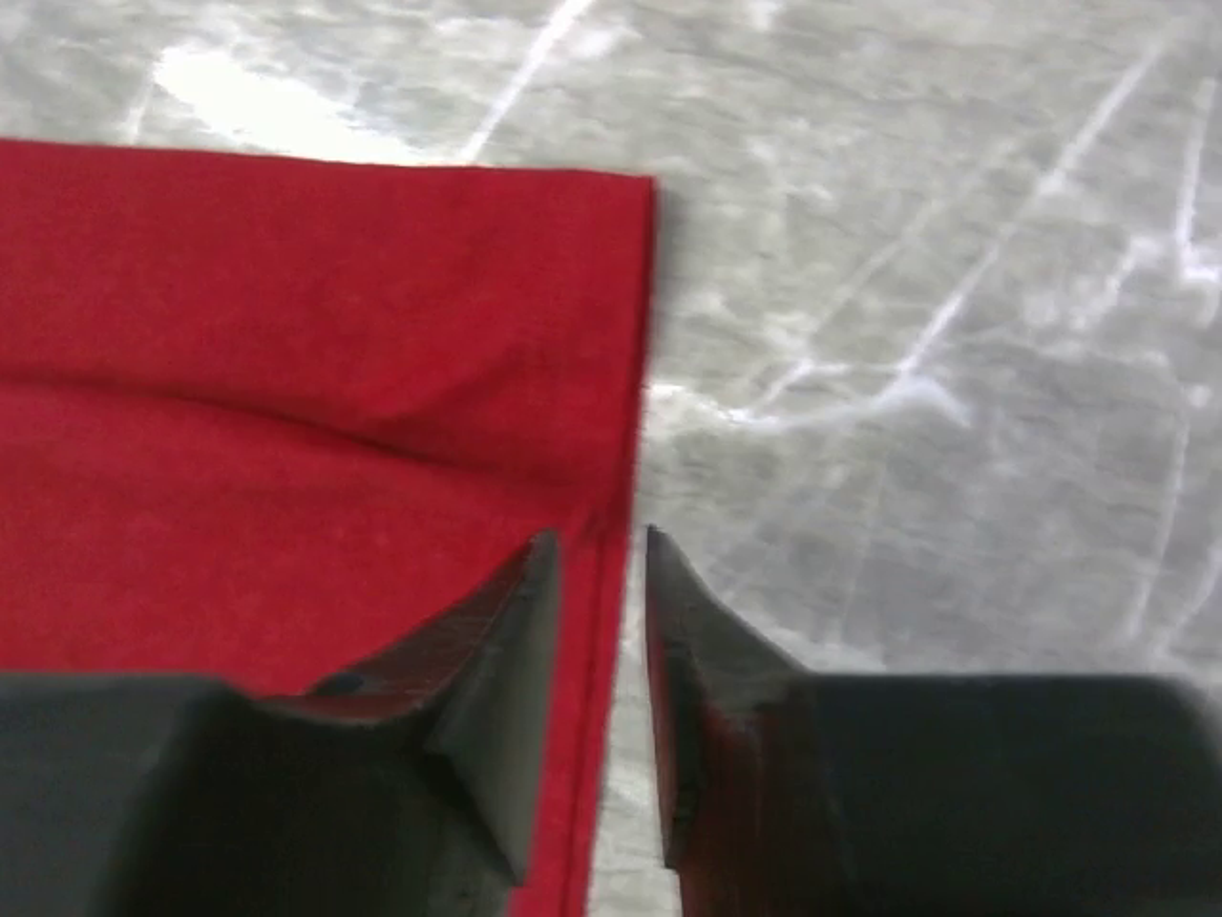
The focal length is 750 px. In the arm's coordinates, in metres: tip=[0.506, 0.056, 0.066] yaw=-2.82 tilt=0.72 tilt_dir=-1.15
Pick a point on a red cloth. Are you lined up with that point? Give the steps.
Red cloth: at (302, 390)
Where the gripper would land if lowered vertically: (622, 496)
Gap right in the image ≈ -0.083 m
Gap up in the image ≈ 0.027 m
Image right, in the arm's axes = (cos(yaw), sin(yaw)) = (cos(-2.82), sin(-2.82)) = (-0.949, -0.316)
Image up, in the arm's axes = (-sin(yaw), cos(yaw)) = (0.316, -0.949)
Move = gap right * image right + gap up * image up = -0.083 * (-0.949, -0.316) + 0.027 * (0.316, -0.949) = (0.087, 0.001) m
New position = tip + move = (0.506, 0.056) + (0.087, 0.001) = (0.593, 0.057) m
Distance to move = sqrt(0.087^2 + 0.001^2) = 0.087 m
Lined up (within 0.02 m)? 0.087 >= 0.02, so no
